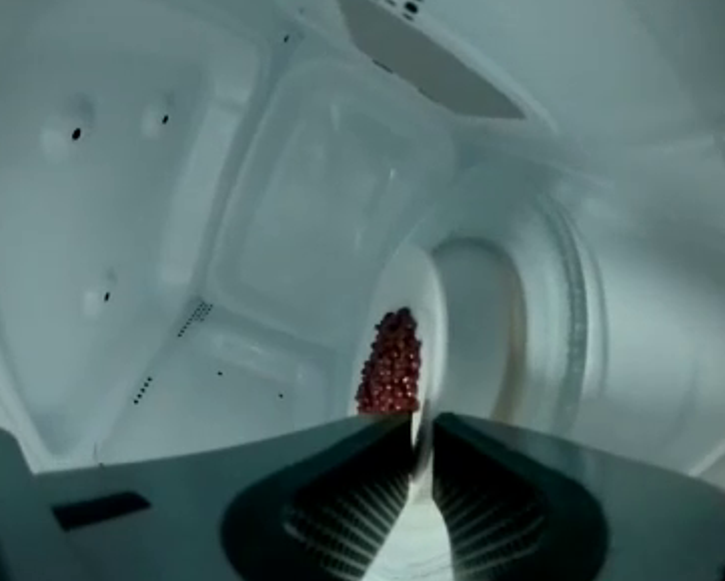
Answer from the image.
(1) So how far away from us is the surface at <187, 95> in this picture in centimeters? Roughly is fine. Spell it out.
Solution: Sixteen centimetres.
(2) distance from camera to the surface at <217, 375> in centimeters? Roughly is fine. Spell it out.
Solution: Twenty-nine centimetres.
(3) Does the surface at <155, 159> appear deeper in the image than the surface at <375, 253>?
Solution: No.
